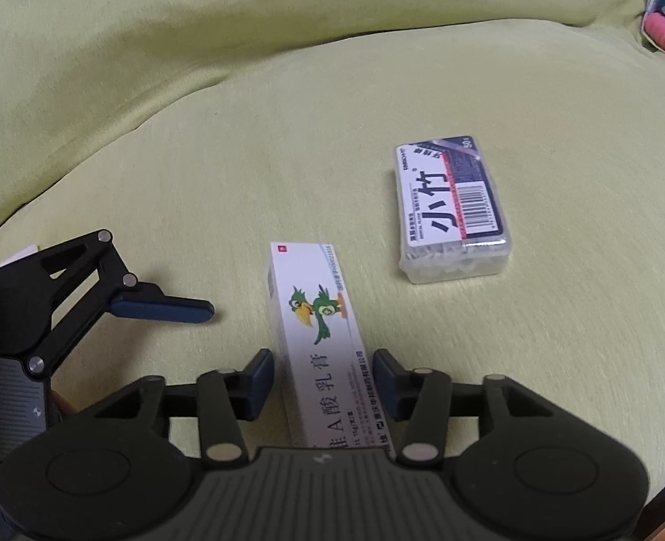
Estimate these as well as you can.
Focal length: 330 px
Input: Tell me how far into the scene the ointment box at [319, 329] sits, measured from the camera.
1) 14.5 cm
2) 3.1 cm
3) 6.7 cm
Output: 1
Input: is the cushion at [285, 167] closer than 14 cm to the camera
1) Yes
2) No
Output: 2
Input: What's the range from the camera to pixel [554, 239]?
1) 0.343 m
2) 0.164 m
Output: 2
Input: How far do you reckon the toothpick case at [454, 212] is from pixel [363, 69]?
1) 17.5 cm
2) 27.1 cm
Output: 2
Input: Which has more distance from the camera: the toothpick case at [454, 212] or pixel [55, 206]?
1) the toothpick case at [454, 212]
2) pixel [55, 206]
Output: 2
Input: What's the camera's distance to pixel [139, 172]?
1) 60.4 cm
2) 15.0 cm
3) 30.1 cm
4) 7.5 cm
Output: 3
